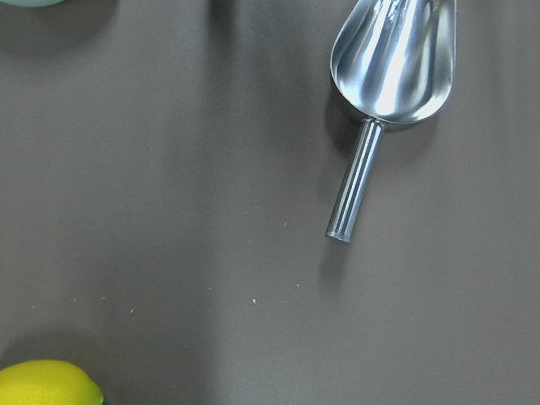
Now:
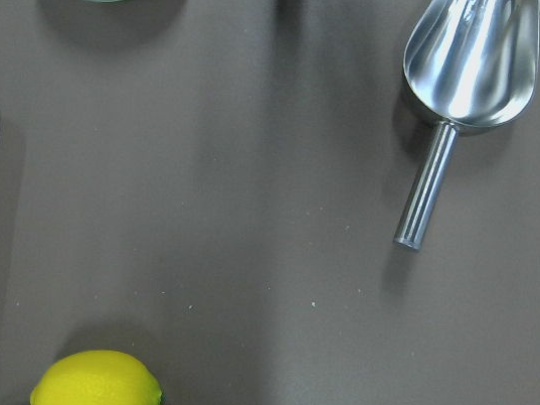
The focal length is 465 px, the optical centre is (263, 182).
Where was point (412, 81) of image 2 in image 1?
[340, 81]
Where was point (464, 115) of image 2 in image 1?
[389, 112]
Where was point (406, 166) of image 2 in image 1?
[339, 163]
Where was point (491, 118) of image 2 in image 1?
[414, 115]
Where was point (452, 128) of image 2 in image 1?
[377, 125]
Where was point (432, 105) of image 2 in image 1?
[360, 104]
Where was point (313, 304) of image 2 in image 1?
[254, 301]
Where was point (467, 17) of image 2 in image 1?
[390, 18]
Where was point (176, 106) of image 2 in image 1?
[111, 110]
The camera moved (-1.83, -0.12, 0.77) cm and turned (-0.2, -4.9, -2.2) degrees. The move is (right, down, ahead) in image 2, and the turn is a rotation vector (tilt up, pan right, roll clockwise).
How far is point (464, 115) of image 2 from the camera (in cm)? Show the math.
Same point in image 1: (389, 112)
Lens distortion: small
Corrected for the turn = (389, 112) rotated by (0.2, 4.9, 2.2) degrees = (436, 114)
Disparity in x = 436 - 464 = -28 px
Pixels from centre = 436 - 263 = 173 px
Depth = (focal length * move right - pixels from centre * move ahead) / disparity = (465 * (-1.83) - 173 * 0.77) / (-28) = (-850.95 - 133.21) / (-28) = -984.16 / (-28) = 35.1 cm
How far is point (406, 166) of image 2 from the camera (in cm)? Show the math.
Same point in image 1: (339, 163)
Lens distortion: small
Corrected for the turn = (339, 163) rotated by (0.2, 4.9, 2.2) degrees = (381, 165)
Disparity in x = 381 - 406 = -25 px
Pixels from centre = 381 - 263 = 118 px
Depth = (focal length * move right - pixels from centre * move ahead) / disparity = (465 * (-1.83) - 118 * 0.77) / (-25) = (-850.95 - 90.86) / (-25) = -941.81 / (-25) = 37.7 cm
